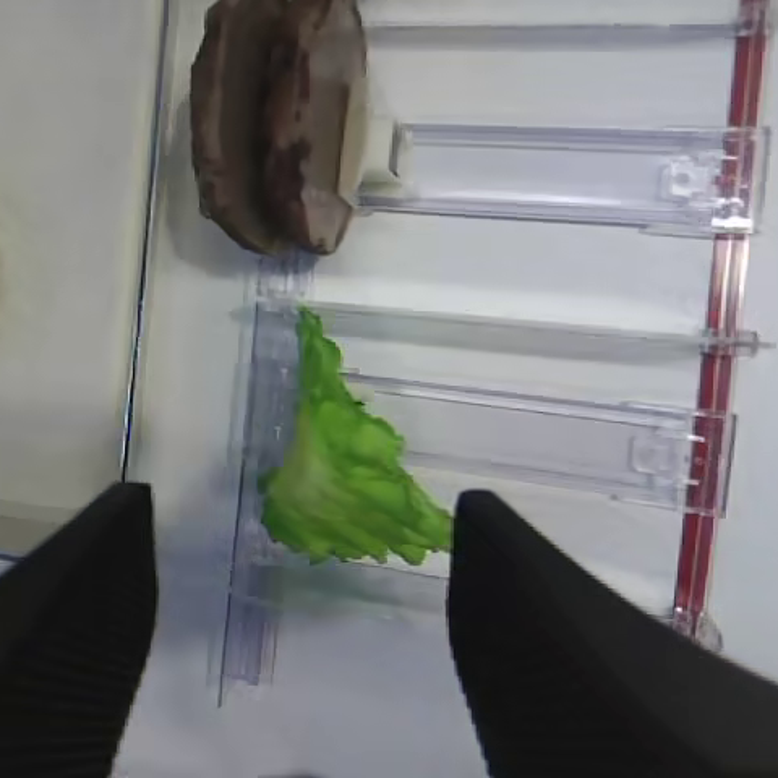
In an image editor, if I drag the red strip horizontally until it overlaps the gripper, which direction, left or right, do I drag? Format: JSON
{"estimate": "left"}
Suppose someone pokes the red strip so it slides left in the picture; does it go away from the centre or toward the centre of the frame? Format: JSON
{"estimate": "toward the centre"}
